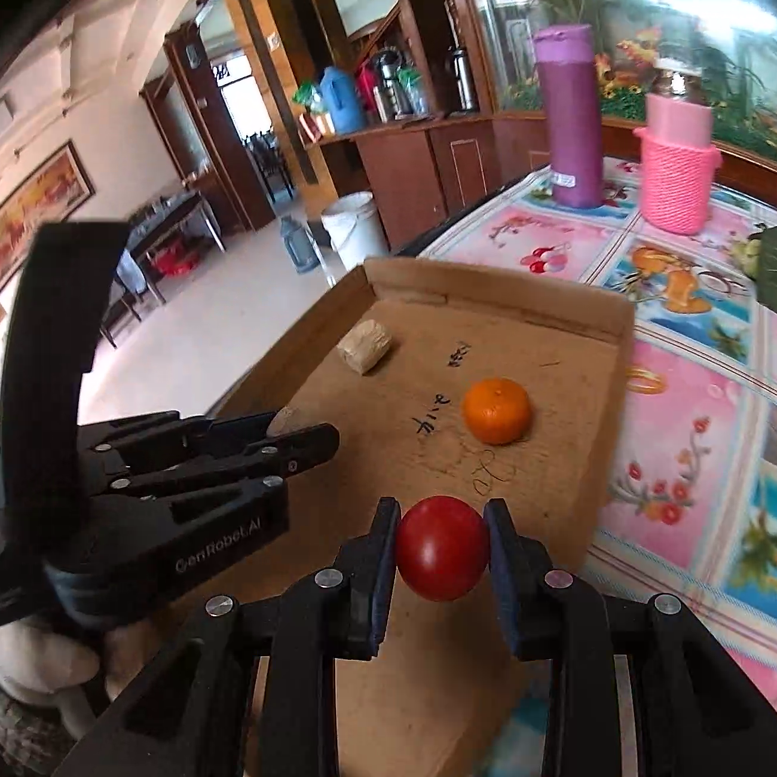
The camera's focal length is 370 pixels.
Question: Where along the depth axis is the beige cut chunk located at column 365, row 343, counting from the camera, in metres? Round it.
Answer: About 0.23 m

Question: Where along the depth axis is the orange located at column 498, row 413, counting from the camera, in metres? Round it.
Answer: About 0.17 m

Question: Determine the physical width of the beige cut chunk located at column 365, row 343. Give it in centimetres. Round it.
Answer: About 3 cm

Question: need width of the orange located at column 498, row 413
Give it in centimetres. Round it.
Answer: About 3 cm

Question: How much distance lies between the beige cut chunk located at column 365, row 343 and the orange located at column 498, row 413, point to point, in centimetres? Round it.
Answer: About 10 cm

